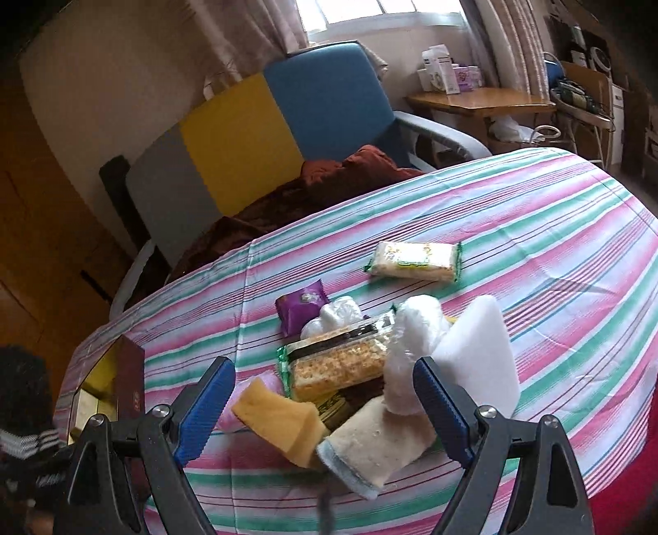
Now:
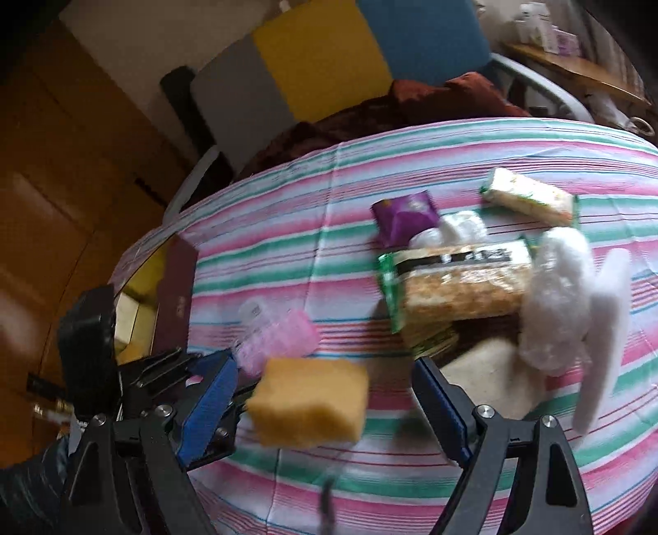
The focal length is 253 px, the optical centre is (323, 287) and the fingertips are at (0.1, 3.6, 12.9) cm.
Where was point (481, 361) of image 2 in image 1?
[368, 419]
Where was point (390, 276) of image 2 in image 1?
[285, 364]
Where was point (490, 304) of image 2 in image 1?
[362, 372]
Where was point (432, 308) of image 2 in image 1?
[314, 384]
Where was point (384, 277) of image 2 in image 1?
[282, 365]
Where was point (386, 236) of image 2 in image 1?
[285, 327]
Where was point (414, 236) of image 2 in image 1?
[303, 327]
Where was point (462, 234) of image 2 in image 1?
[338, 319]
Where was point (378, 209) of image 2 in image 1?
[280, 304]
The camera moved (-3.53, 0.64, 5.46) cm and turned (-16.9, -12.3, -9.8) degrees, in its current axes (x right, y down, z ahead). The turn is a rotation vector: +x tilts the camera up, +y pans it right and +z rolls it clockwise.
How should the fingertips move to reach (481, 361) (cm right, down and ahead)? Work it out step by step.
Match in image 1: (368, 419)
Lens distortion: too large to triangulate
Depth ≈ 11.2 cm
Right of the camera ≈ 8.4 cm
Down from the camera ≈ 4.0 cm
From the fingertips = (right, down, depth) - fingertips = (8.4, 4.0, 11.2) - (0.1, 3.6, 12.9) = (8.3, 0.4, -1.7) cm
Between the fingers? no
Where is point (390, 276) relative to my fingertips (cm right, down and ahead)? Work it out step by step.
Match in image 1: (285, 364)
Lens distortion: too large to triangulate
Depth ≈ 16.1 cm
Right of the camera = (x - centre x) × depth / focal length = (390 - 323) × 16.1 / 253 = 4.3 cm
Down from the camera = (y - centre y) × depth / focal length = (276 - 287) × 16.1 / 253 = -0.7 cm
From the fingertips = (right, down, depth) - fingertips = (4.3, -0.7, 16.1) - (0.1, 3.6, 12.9) = (4.2, -4.3, 3.2) cm
Between the fingers? no
